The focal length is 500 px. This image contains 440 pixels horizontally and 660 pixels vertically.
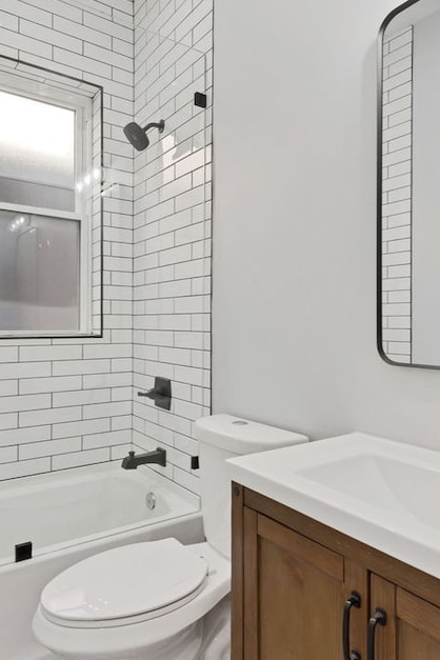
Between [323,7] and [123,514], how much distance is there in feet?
6.52

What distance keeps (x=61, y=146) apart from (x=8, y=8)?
1.85 feet

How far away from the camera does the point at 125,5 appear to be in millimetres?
2654

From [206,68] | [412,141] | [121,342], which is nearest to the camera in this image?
[412,141]

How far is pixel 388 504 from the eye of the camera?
3.73 feet

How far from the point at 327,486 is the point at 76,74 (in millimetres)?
2339

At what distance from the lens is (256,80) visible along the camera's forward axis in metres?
1.80

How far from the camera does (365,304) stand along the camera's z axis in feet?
4.52

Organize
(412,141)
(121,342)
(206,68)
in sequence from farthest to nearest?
(121,342)
(206,68)
(412,141)

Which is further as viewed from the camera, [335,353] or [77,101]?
[77,101]

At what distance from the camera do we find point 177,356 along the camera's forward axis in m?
2.26

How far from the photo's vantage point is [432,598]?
0.75 meters

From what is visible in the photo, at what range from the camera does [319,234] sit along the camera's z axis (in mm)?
1531

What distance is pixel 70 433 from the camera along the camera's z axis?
85.7 inches

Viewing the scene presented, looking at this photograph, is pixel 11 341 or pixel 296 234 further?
pixel 11 341

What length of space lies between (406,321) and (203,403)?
1.05 m

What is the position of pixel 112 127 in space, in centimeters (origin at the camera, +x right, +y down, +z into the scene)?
(-50, -95, 230)

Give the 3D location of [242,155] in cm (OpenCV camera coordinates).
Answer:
(9, -67, 188)

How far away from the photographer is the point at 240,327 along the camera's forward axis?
1903mm

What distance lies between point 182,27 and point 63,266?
1.23m

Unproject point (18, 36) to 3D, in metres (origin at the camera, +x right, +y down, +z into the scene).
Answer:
(-0.84, -1.23, 2.04)

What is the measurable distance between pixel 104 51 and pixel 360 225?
1.93 meters

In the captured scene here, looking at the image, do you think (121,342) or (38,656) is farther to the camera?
(121,342)
